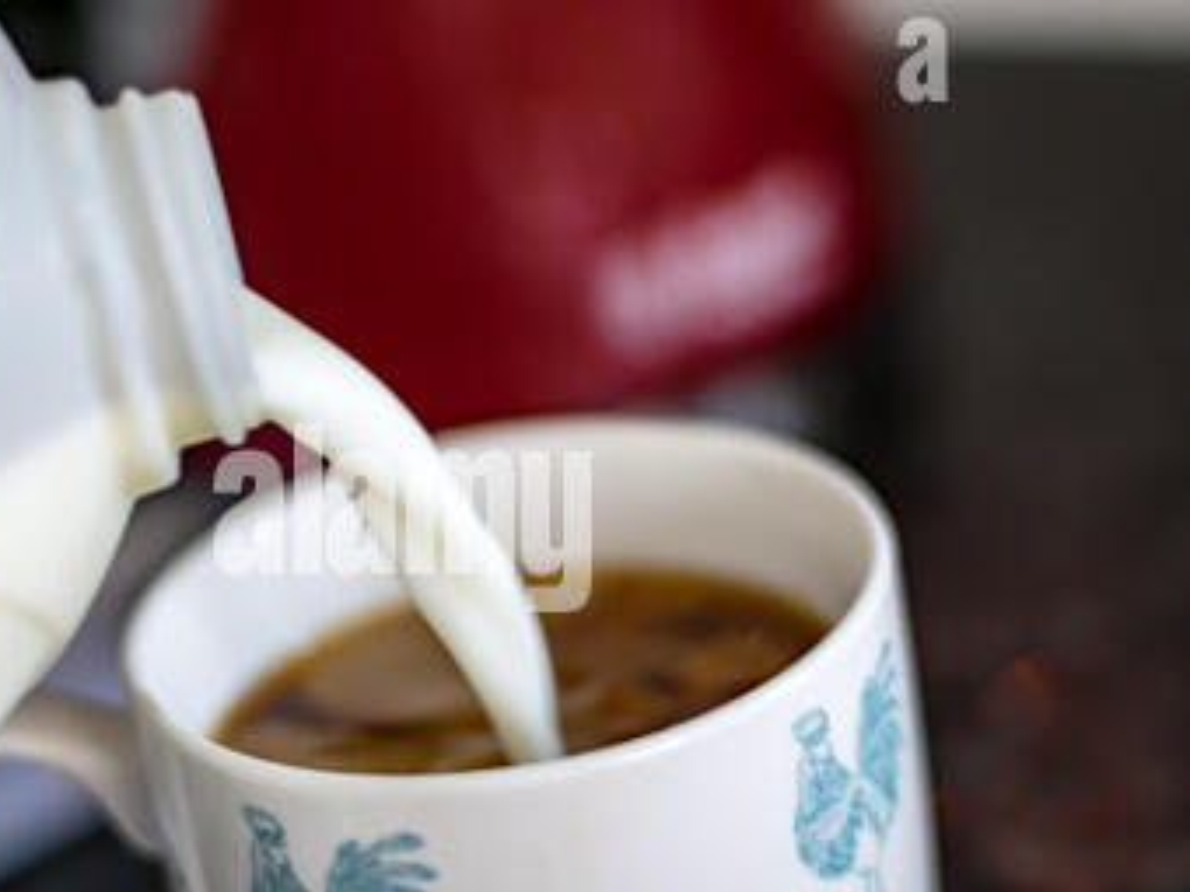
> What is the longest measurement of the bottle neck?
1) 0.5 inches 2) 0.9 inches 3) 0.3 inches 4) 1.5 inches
4
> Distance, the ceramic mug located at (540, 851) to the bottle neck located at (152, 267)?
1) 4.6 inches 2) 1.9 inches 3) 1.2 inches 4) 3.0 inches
4
